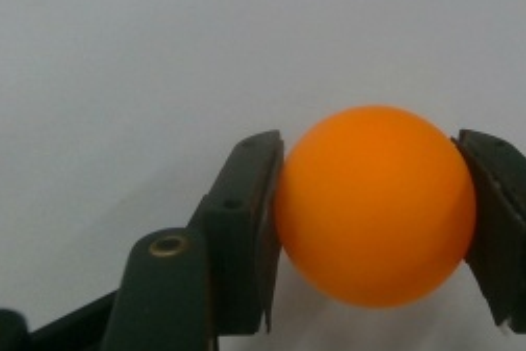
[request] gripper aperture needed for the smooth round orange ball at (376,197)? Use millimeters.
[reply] Just about 36 millimeters.
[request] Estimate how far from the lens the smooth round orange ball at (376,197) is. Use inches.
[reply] Somewhere near 3.0 inches.
